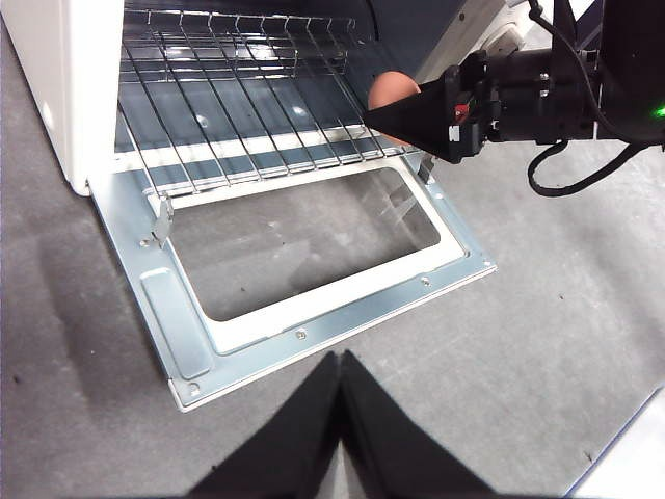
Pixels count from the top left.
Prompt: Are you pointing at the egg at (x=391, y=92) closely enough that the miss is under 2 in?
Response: nope

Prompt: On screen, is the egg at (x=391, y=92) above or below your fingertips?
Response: above

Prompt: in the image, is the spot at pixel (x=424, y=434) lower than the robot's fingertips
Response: yep

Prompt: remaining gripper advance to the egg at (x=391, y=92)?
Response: about 11.0 in

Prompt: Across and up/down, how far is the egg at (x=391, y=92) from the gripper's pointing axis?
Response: right 1.5 in, up 2.3 in

